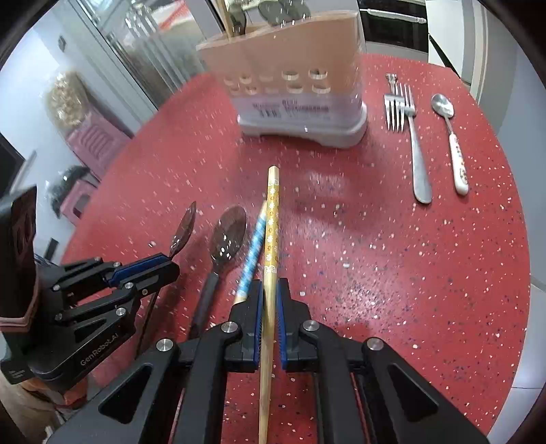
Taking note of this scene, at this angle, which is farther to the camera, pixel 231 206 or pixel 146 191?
pixel 146 191

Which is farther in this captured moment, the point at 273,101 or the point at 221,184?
the point at 221,184

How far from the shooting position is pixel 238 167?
222 millimetres

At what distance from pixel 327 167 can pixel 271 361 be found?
16.6 cm

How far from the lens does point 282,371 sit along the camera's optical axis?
0.397 feet

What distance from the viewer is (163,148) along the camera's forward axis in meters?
0.317

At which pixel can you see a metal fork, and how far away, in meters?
(415,143), 0.162 meters

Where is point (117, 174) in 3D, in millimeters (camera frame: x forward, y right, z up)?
(360, -326, 129)

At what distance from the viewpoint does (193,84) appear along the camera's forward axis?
1.594 feet

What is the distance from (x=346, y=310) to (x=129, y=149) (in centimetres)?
54.8

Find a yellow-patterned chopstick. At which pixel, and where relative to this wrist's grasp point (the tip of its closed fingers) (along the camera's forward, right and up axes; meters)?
(272, 219), offset (0.008, 0.002, 0.046)

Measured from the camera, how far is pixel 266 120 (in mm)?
207

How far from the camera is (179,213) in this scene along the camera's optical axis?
0.221m

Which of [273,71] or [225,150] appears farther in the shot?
[225,150]

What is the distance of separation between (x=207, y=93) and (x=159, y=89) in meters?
0.706

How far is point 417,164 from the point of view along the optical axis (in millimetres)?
153

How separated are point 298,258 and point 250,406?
119 mm

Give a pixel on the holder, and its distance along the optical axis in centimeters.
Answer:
(293, 79), 14.1 centimeters

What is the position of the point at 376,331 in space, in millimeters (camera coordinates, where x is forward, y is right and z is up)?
(113, 72, -64)

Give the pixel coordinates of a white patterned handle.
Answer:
(450, 140)

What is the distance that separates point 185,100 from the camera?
0.418 metres

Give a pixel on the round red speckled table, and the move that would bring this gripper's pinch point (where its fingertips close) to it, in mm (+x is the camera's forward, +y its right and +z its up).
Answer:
(410, 256), offset (-3, 102, 20)
